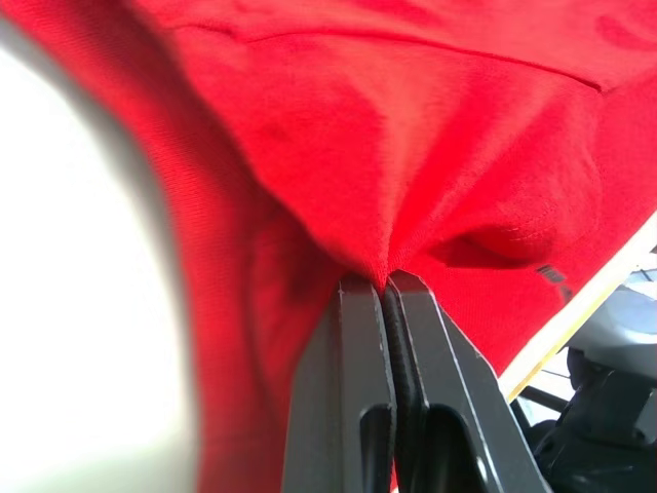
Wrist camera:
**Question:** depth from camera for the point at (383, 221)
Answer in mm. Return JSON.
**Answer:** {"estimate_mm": 81}

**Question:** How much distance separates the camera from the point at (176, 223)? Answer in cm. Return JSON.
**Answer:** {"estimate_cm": 9.4}

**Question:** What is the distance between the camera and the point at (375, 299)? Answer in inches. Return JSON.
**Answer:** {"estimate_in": 2.9}

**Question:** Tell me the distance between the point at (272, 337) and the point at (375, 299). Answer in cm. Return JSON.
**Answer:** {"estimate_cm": 3.0}

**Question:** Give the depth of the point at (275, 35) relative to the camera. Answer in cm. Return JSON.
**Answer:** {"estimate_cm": 9.3}

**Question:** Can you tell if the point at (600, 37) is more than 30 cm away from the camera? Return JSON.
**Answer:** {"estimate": false}

